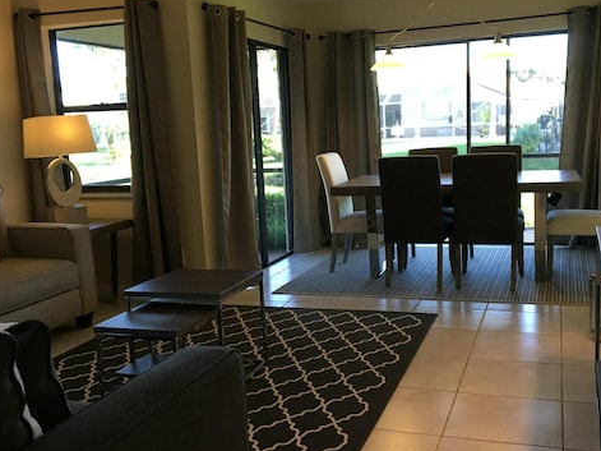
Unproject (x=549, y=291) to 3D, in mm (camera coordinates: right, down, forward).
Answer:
(1734, 463, 4515)

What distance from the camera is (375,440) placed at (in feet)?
8.53

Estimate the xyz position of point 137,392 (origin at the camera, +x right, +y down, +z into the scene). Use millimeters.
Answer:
(-331, 340, 1357)

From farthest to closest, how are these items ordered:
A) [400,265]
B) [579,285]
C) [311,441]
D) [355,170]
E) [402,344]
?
[355,170]
[400,265]
[579,285]
[402,344]
[311,441]

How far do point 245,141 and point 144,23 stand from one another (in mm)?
1134

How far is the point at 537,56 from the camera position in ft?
20.0

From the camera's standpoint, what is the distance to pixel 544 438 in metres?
2.51

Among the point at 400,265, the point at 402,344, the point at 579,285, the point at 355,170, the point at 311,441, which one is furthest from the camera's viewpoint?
the point at 355,170

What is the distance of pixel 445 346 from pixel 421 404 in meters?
0.75

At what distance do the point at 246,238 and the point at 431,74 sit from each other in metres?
2.62

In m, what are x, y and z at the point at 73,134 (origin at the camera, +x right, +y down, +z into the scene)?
(-1.56, -0.62, 4.63)

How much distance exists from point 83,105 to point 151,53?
0.88m

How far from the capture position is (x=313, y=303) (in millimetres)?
4627

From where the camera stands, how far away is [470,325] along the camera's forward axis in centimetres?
393

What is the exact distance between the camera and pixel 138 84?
4.80 metres

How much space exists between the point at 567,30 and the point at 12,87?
468 cm

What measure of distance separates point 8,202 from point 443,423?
377 cm

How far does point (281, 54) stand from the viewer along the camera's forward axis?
250 inches

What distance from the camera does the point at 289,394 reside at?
10.2 feet

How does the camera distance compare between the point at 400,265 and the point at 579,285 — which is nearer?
the point at 579,285

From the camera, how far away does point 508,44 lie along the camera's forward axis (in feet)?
20.2

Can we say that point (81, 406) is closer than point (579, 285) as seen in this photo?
Yes
